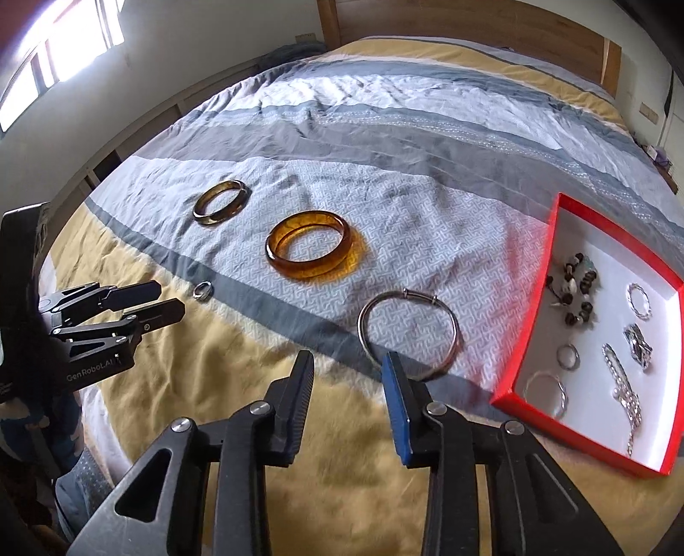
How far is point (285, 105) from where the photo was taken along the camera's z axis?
0.50 m

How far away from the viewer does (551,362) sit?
0.476ft

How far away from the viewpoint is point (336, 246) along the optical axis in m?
0.21

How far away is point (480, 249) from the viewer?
0.20 meters

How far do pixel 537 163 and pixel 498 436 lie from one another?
384 millimetres

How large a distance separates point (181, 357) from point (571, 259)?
35.2cm

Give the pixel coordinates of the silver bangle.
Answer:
(408,336)

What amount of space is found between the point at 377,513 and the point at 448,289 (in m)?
0.16

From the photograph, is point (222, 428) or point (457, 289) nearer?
point (222, 428)

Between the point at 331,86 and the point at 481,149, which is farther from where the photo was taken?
the point at 331,86

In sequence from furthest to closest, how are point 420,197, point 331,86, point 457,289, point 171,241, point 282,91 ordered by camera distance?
point 282,91 > point 331,86 > point 171,241 > point 420,197 > point 457,289

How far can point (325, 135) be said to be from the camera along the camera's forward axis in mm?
353

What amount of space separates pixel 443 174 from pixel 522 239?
11.3cm

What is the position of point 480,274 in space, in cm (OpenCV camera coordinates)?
(10.5, -1.3, 19.0)

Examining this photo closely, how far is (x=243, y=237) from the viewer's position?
244mm

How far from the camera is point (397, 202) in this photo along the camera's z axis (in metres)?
0.24

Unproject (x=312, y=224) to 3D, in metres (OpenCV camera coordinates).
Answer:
(-0.033, -0.062, 0.239)

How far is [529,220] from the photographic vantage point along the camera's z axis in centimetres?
21.2
